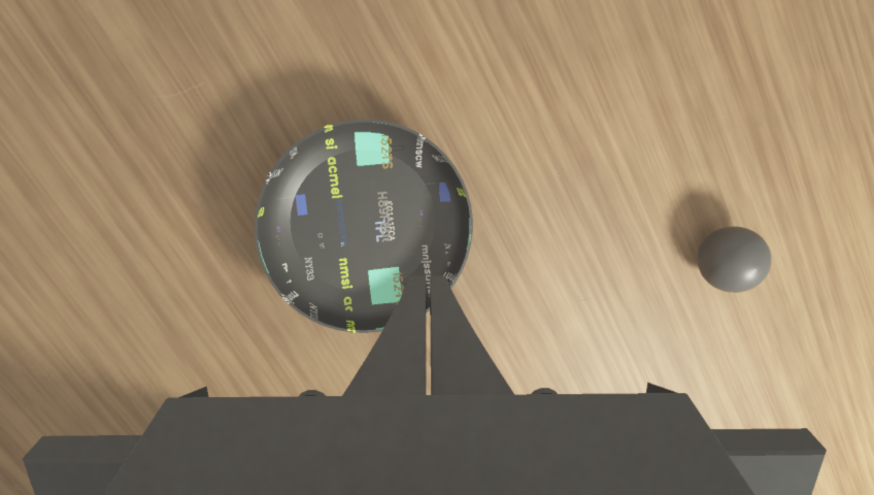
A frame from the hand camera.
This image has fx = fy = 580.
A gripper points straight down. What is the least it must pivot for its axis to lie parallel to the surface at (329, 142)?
51 deg.
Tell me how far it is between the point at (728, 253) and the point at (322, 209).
25 cm.
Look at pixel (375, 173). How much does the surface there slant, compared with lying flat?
0 deg.
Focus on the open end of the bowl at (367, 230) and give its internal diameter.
11 cm.
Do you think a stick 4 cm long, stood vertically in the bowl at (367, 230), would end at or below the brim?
No.
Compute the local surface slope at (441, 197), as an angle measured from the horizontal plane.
33 deg.
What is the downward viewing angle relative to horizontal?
73 deg.
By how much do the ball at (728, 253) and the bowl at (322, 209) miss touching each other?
16 cm.
